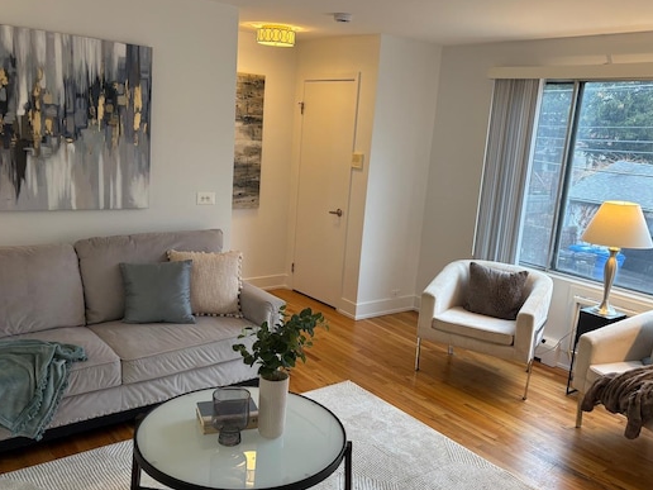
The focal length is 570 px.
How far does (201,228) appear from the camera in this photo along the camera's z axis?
4.19 metres

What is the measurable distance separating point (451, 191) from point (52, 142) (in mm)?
3309

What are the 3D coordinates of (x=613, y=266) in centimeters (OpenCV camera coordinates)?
(190, 14, 383)

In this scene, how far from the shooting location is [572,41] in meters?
4.20

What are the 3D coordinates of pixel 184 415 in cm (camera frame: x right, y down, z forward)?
(-60, 71, 236)

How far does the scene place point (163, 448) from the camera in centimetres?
212

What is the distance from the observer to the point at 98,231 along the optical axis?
3687 mm

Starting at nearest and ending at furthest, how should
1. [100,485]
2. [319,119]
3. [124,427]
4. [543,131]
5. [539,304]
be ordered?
[100,485] < [124,427] < [539,304] < [543,131] < [319,119]

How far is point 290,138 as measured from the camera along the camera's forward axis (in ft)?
18.8

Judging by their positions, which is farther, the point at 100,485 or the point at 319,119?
the point at 319,119

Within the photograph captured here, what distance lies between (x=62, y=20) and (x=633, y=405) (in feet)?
12.6

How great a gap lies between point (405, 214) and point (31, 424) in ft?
11.9

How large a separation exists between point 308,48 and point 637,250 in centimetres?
335

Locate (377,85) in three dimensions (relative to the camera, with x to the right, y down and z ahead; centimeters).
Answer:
(43, -135, 483)

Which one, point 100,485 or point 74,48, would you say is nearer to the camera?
point 100,485

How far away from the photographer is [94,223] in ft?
12.0

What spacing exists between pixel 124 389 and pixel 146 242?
102 centimetres

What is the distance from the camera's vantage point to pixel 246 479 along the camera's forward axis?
1994 mm

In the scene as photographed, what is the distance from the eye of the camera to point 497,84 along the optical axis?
4670mm

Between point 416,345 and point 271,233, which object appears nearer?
point 416,345

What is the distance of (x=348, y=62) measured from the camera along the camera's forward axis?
504 cm

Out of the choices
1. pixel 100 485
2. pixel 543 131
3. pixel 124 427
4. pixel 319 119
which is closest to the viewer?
pixel 100 485

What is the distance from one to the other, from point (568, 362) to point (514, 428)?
1.23 meters
